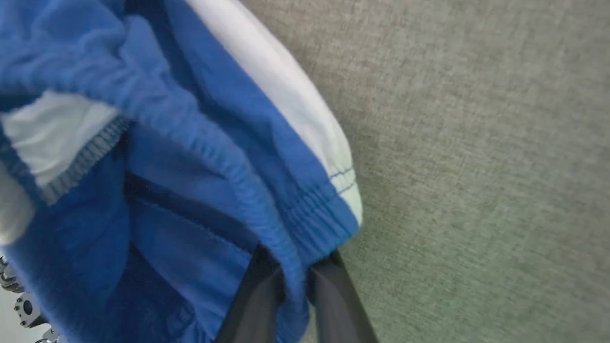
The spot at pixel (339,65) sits ten centimetres from the camera.
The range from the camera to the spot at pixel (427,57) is ten centimetres.
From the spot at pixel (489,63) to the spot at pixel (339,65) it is five centimetres.
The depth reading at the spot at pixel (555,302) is nine centimetres.
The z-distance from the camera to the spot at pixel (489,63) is nine centimetres.
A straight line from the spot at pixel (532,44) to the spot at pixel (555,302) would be eight centimetres long.
